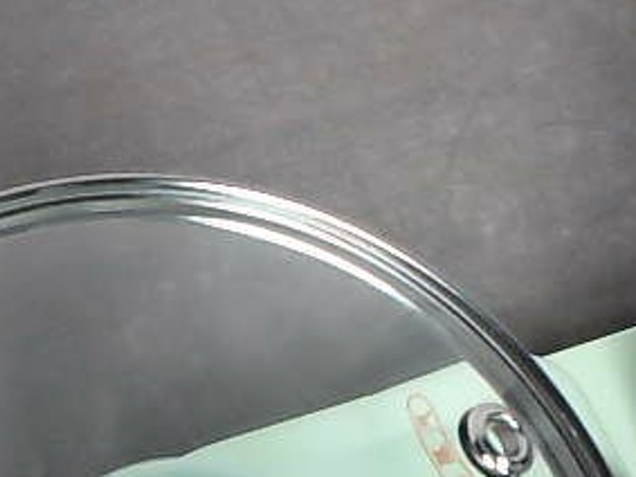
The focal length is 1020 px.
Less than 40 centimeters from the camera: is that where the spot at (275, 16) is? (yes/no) no
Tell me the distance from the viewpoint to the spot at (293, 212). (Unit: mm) 188 millimeters
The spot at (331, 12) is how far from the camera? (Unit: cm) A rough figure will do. 56 centimeters
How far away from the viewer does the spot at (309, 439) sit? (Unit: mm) 197 millimeters
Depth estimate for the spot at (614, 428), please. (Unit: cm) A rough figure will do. 39 centimeters
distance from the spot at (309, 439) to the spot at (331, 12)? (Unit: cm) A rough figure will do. 40 centimeters
